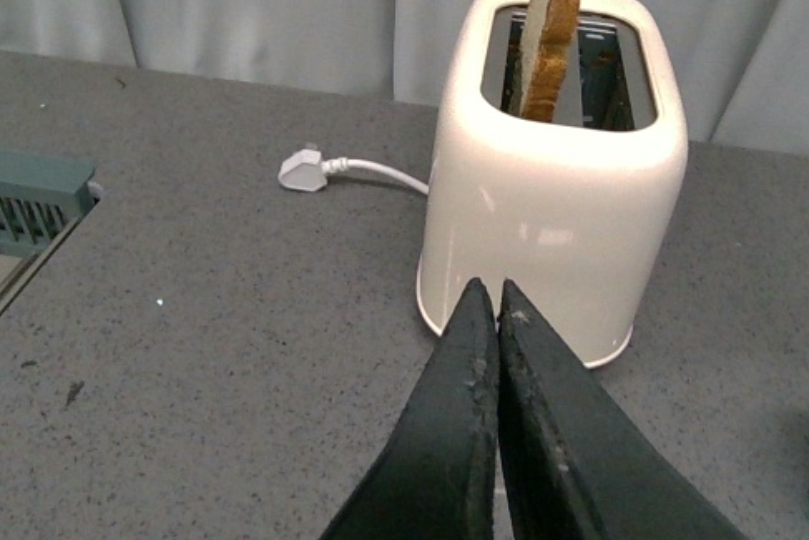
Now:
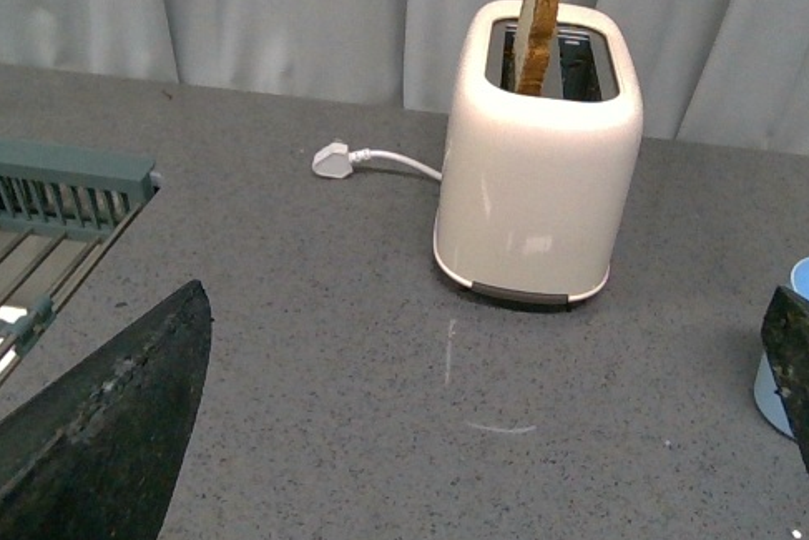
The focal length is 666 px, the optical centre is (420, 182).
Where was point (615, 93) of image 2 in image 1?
[651, 117]
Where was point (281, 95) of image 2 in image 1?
[252, 83]
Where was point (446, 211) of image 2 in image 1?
[431, 254]
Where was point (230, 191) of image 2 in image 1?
[180, 207]
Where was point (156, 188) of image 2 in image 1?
[96, 200]
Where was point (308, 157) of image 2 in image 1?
[275, 163]
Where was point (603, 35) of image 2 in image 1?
[635, 30]
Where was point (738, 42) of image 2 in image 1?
[794, 32]
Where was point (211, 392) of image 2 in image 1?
[125, 494]
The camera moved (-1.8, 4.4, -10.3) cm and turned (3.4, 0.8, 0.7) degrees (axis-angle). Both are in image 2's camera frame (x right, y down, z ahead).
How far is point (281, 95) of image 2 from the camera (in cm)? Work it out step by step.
Match in image 1: (252, 83)
Lens distortion: small
With the camera's turn undone = (252, 83) rotated by (-3.4, -0.8, -0.7) degrees = (242, 125)
Shift in x = 242 − 281 = -39 px
Pixels from centre = 242 − 420 = -178 px
Depth = (focal length × move right − pixels from centre × move ahead) / shift = (666 × (-1.8) − (-178) × (-10.3)) / (-39) = (-1198.8 − 1833.4) / (-39) = -3032.2 / (-39) = 77.7 cm
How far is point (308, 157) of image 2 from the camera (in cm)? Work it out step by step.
Match in image 1: (275, 163)
Lens distortion: small
With the camera's turn undone = (275, 163) rotated by (-3.4, -0.8, -0.7) degrees = (265, 204)
Shift in y = 204 − 157 = 47 px
Pixels from centre = 204 − 182 = 22 px
Depth = (focal length × move down − pixels from centre × move ahead) / shift = (666 × 4.4 − 22 × (-10.3)) / 47 = (2930.4 − (-226.6)) / 47 = 3157 / 47 = 67.2 cm
